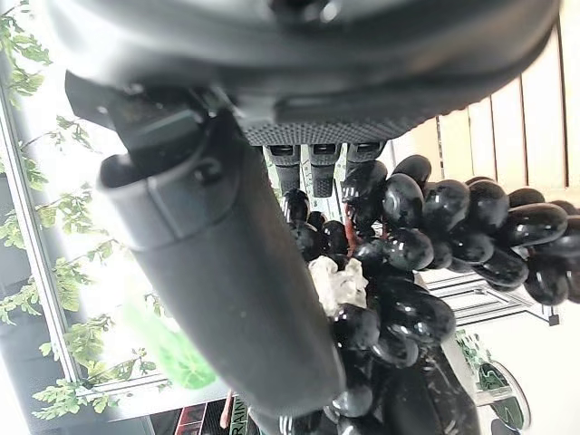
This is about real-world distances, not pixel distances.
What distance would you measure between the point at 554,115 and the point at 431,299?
47.9 centimetres

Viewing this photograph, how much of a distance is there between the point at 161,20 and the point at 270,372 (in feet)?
0.298

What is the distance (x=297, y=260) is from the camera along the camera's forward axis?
0.083 m

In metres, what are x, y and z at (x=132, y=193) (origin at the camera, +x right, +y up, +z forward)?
(-0.031, 0.006, 0.054)

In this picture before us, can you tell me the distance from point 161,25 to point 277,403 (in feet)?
0.355

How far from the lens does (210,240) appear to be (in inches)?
2.44

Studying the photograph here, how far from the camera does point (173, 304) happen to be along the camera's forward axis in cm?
7.1

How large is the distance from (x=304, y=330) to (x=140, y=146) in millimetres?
67

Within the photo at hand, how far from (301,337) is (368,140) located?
2.55 inches

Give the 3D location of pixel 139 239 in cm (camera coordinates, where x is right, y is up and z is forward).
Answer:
(-3.3, -0.3, 6.1)

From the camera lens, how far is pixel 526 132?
1.465ft

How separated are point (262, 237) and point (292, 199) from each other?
0.098 m

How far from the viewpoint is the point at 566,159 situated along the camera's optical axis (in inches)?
15.52

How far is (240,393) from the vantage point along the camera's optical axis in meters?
0.089

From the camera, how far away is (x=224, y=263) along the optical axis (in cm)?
6.5

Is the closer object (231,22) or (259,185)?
(231,22)

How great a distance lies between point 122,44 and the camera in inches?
1.75

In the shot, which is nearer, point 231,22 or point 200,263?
point 231,22

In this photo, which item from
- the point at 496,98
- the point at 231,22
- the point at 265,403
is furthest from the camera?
the point at 496,98

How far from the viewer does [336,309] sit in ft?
0.380

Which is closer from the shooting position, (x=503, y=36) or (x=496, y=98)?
(x=503, y=36)

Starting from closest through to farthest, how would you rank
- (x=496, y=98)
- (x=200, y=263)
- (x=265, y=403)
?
1. (x=200, y=263)
2. (x=265, y=403)
3. (x=496, y=98)

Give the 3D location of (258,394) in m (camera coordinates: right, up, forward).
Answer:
(-0.010, -0.056, 0.090)
